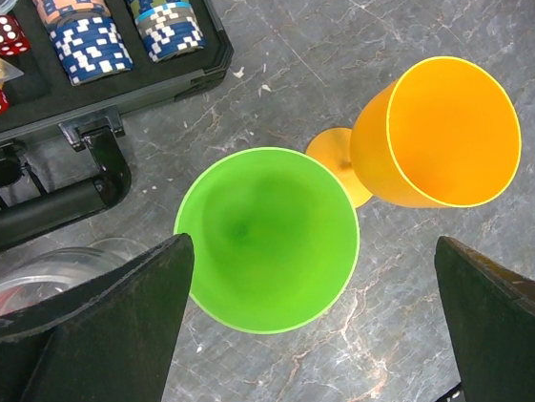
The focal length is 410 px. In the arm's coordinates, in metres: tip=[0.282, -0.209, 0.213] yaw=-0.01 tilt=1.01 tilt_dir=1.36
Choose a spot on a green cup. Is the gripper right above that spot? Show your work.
Green cup: pixel (265, 216)
Where the gripper would land: (250, 243)
Error right in the image ~ 0.008 m
Error up in the image ~ 0.019 m
Image right, in the arm's axes = (cos(yaw), sin(yaw)) = (cos(-0.01), sin(-0.01)) = (1.000, -0.010)
Image up, in the arm's axes = (-sin(yaw), cos(yaw)) = (0.010, 1.000)
Move = error right * image right + error up * image up = 0.008 * (1.000, -0.010) + 0.019 * (0.010, 1.000) = (0.008, 0.019) m
New position = tip + move = (0.282, -0.209) + (0.008, 0.019) = (0.290, -0.190) m
Length of the move = sqrt(0.008**2 + 0.019**2) = 0.021 m
Lined up (within 0.02 m)? 0.021 >= 0.02, so no
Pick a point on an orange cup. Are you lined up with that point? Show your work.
Orange cup: pixel (428, 152)
Where the gripper would land: (250, 243)
Error right in the image ~ 0.115 m
Error up in the image ~ 0.063 m
Image right, in the arm's axes = (cos(yaw), sin(yaw)) = (cos(-0.01), sin(-0.01)) = (1.000, -0.010)
Image up, in the arm's axes = (-sin(yaw), cos(yaw)) = (0.010, 1.000)
Move = error right * image right + error up * image up = 0.115 * (1.000, -0.010) + 0.063 * (0.010, 1.000) = (0.116, 0.062) m
New position = tip + move = (0.282, -0.209) + (0.116, 0.062) = (0.398, -0.147) m
Length of the move = sqrt(0.116**2 + 0.062**2) = 0.132 m
Lined up (within 0.02 m)? 0.132 >= 0.02, so no
